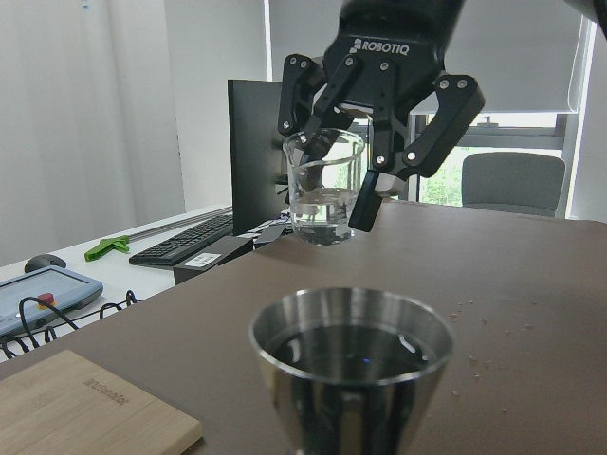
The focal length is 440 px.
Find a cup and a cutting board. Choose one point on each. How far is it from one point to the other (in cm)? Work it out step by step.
Cup: at (325, 163), depth ≈ 26.2 cm
Cutting board: at (64, 407), depth ≈ 44.2 cm
Difference across the image ≈ 33.5 cm
Depth difference = 44.2 - 26.2 = 18.0 cm
Total distance = sqrt(difference across the image^2 + depth difference^2) = sqrt(33.5^2 + 18.0^2) = 38.0 cm
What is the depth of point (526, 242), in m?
0.942
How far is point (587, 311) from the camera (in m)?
0.638
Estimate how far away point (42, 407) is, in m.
0.443
